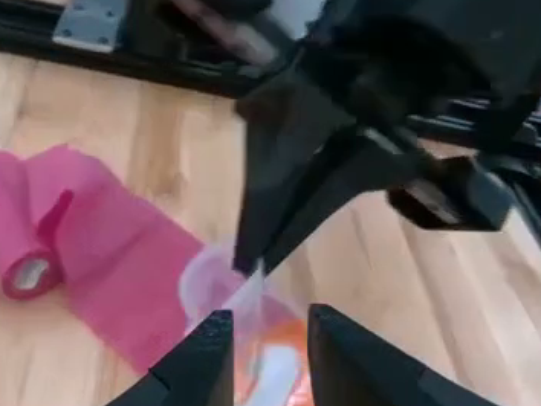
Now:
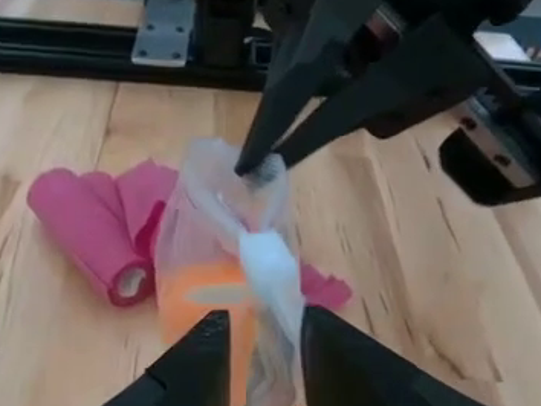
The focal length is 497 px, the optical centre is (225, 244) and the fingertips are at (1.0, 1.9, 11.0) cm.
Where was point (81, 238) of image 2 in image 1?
out of view
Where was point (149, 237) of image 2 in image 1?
[54, 227]
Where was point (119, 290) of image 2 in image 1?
[16, 282]
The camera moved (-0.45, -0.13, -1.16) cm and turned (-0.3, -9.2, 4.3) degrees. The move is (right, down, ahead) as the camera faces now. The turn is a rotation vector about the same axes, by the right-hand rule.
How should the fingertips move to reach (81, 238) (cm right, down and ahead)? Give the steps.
In image 1: out of view, so can't triangulate
Depth by eye ~ 29.4 cm
Right of the camera = (x - centre x) * depth / focal length = (81 - 225) * 29.4 / 497 = -8.5 cm
Down from the camera = (y - centre y) * depth / focal length = (238 - 244) * 29.4 / 497 = -0.4 cm
Offset = (right, down, depth) - fingertips = (-8.5, -0.4, 29.4) - (1.0, 1.9, 11.0) = (-9.5, -2.3, 18.4) cm
Would the fingertips close on that exact spot? no
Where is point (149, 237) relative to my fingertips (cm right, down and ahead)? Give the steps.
In image 1: (54, 227)
Lens distortion: small
Without the rotation = (54, 227) rotated by (0.3, 9.2, -4.3) degrees = (138, 235)
Disparity in x = 138 - 149 = -11 px
Pixels from centre = 138 - 225 = -87 px
Depth = (focal length * move right - pixels from centre * move ahead) / disparity = (497 * (-0.45) - (-87) * (-1.16)) / (-11) = (-223.65 - 100.92) / (-11) = -324.57 / (-11) = 29.5 cm
Right of the camera = (x - centre x) * depth / focal length = (149 - 225) * 29.5 / 497 = -4.5 cm
Down from the camera = (y - centre y) * depth / focal length = (237 - 244) * 29.5 / 497 = -0.4 cm
Offset = (right, down, depth) - fingertips = (-4.5, -0.4, 29.5) - (1.0, 1.9, 11.0) = (-5.5, -2.3, 18.5) cm
Would the fingertips close on that exact spot? no
